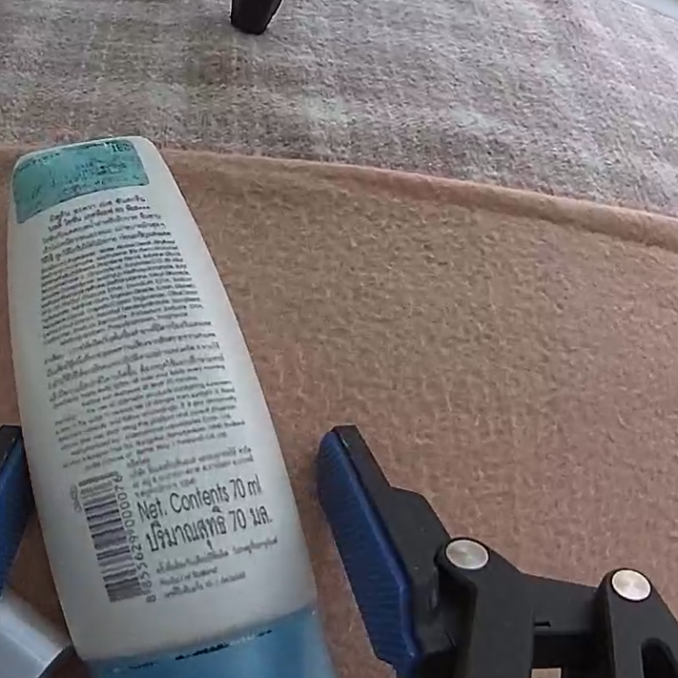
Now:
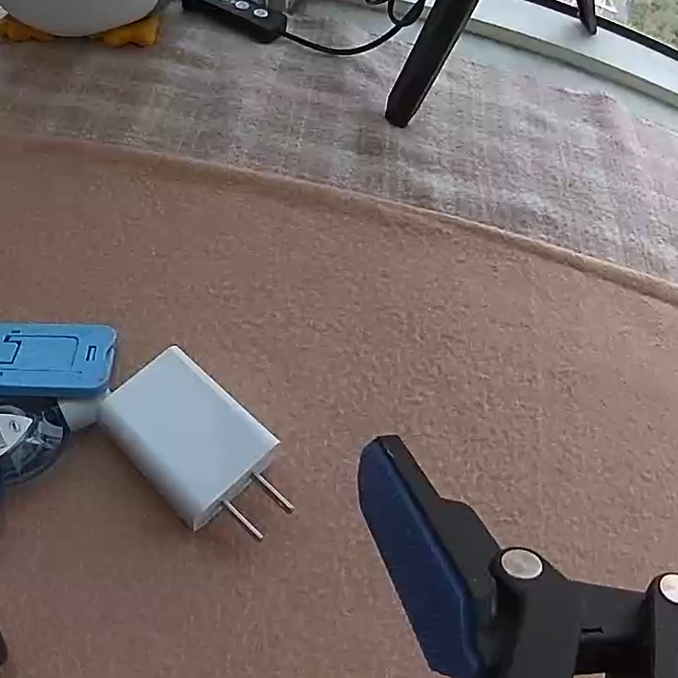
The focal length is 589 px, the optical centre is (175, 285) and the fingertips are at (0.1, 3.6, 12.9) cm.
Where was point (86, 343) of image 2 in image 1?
out of view
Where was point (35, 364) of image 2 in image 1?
out of view
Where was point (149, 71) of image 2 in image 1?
out of view
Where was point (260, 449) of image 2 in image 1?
[32, 669]
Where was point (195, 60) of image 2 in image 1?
out of view
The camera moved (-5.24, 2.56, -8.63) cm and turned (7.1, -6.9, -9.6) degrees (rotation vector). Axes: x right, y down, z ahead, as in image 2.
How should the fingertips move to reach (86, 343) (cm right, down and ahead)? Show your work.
Match in image 1: out of view, so can't triangulate
Estimated depth ~ 20.0 cm
Right of the camera = (x - centre x) * depth / focal length = (86 - 175) * 20.0 / 589 = -3.0 cm
Down from the camera = (y - centre y) * depth / focal length = (343 - 285) * 20.0 / 589 = 2.0 cm
From the fingertips = (right, down, depth) - fingertips = (-3.0, 2.0, 20.0) - (0.1, 3.6, 12.9) = (-3.1, -1.6, 7.1) cm
Between the fingers? no
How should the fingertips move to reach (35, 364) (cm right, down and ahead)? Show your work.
Match in image 1: out of view, so can't triangulate
Estimated depth ~ 19.0 cm
Right of the camera = (x - centre x) * depth / focal length = (35 - 175) * 19.0 / 589 = -4.5 cm
Down from the camera = (y - centre y) * depth / focal length = (364 - 285) * 19.0 / 589 = 2.5 cm
From the fingertips = (right, down, depth) - fingertips = (-4.5, 2.5, 19.0) - (0.1, 3.6, 12.9) = (-4.6, -1.1, 6.1) cm
Between the fingers? no
